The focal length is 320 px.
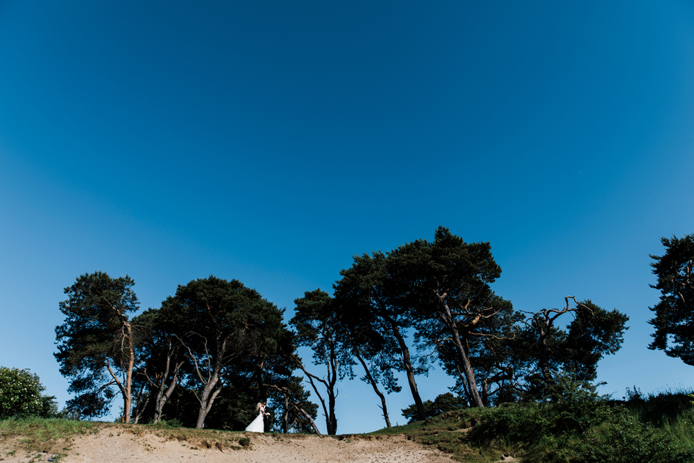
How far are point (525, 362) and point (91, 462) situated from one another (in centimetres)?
3051

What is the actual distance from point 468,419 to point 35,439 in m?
17.9

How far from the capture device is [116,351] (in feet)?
82.6

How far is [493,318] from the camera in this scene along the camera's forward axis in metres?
27.0

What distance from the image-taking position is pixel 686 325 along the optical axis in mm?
24578

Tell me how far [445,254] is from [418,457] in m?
14.1

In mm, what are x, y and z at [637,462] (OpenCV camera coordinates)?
(7413, 5899, 8203)

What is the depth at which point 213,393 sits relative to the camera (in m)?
26.6

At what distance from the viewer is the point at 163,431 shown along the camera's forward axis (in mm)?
14938

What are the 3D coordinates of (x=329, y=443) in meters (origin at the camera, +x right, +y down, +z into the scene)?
(-0.88, 10.53, 15.99)

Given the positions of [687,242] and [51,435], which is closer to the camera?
[51,435]

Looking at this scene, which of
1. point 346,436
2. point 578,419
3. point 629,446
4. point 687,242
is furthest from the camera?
point 687,242

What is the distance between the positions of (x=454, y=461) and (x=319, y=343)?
1716 centimetres

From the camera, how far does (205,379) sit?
1161 inches

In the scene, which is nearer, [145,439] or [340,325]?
[145,439]

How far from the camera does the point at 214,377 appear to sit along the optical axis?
2597 centimetres

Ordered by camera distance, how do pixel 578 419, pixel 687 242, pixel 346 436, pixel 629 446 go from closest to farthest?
pixel 629 446 → pixel 578 419 → pixel 346 436 → pixel 687 242

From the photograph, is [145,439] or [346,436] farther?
[346,436]

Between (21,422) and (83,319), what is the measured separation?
15805mm

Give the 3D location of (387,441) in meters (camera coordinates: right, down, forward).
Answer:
(1.93, 9.95, 15.26)

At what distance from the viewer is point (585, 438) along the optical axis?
10.6m

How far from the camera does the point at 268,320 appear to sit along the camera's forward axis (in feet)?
92.2

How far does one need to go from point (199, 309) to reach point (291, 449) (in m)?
17.6
